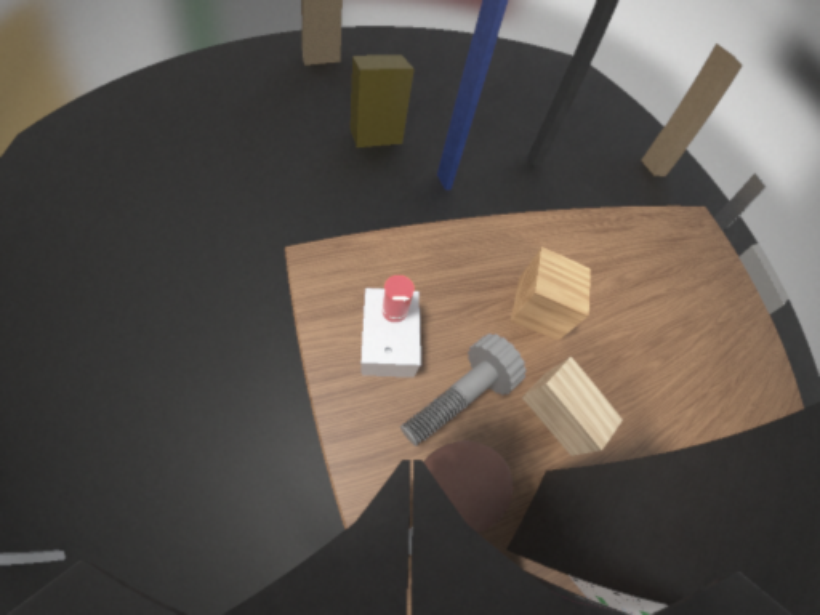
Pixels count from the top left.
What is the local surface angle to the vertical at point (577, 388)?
90 deg

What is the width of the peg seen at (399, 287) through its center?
20 mm

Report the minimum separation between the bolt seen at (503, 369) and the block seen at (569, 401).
13 mm

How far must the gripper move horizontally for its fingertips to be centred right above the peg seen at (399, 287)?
115 mm

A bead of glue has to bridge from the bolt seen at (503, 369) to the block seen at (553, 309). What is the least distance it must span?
46 mm

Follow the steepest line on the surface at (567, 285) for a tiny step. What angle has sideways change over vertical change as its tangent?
90 deg

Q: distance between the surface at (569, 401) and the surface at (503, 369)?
59 mm

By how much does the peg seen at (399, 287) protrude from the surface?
35 mm

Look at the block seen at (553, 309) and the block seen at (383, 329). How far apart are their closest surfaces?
92 mm

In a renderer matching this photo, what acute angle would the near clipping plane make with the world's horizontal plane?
29 deg

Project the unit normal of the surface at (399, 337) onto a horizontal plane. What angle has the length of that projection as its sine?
0 deg

